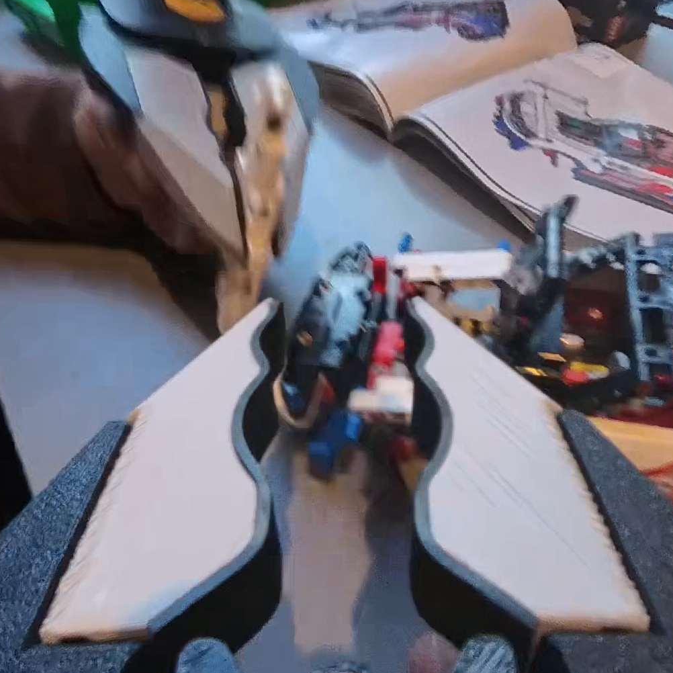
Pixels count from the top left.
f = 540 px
Prompt: How do point (424, 387) and point (381, 178) compare, which is closer to the camera? Answer in JSON.
Response: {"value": "point (424, 387)"}

Prompt: What's the camera depth reading for point (197, 127)? Give it in centimeters. Answer in JSON.
Response: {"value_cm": 19.4}

Prompt: I want to know how far point (439, 246) is from point (197, 127). Give it in centimeters. Answer in JSON.
Response: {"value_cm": 16.6}

Prompt: Which is at less depth: point (439, 246) or point (275, 92)? Answer in JSON.
Response: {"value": "point (275, 92)"}

Prompt: Work out whether point (39, 159) or point (342, 500) is the more distant one. Answer in JSON.
Response: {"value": "point (39, 159)"}

